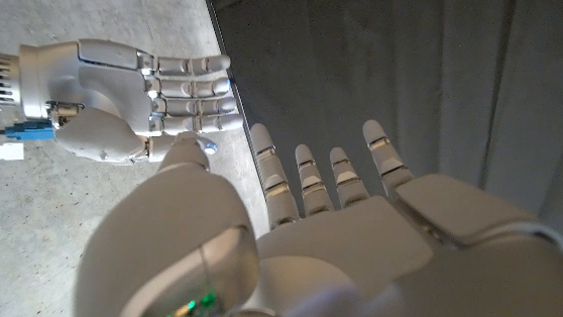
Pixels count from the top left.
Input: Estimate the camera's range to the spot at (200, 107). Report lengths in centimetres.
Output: 25.3 centimetres
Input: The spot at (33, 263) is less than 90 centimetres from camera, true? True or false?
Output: true
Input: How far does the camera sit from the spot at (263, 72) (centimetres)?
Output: 72.2 centimetres
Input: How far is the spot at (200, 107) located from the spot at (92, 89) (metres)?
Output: 0.094 metres
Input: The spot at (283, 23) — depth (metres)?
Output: 0.612 metres
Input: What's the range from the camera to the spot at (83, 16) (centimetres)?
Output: 58.0 centimetres
